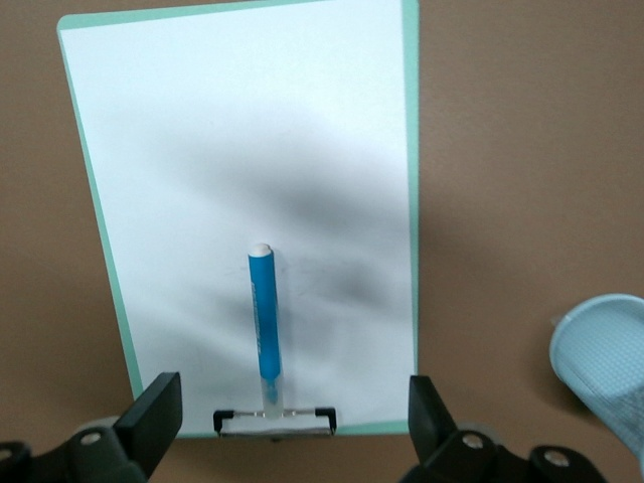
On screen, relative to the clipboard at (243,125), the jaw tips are lower.
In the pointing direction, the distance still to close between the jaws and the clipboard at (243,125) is 4.1 inches.
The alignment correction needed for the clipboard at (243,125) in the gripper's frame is 1.6 inches to the left and 4.9 inches up.
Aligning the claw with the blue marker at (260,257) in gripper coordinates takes 1.2 inches to the left and 1.5 inches up.
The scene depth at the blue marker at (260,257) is 10.2 inches.
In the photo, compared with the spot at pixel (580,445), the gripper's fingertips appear higher.
